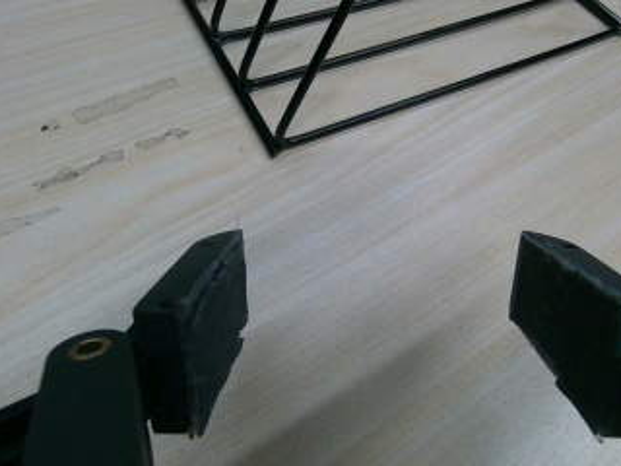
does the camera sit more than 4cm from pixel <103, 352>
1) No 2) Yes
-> 2
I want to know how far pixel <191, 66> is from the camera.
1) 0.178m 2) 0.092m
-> 1
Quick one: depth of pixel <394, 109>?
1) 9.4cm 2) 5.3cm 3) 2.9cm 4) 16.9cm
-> 4
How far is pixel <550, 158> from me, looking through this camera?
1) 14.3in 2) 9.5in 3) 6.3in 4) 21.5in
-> 3
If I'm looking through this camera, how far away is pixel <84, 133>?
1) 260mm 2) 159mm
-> 2
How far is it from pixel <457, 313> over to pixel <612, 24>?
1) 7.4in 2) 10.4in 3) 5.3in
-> 1
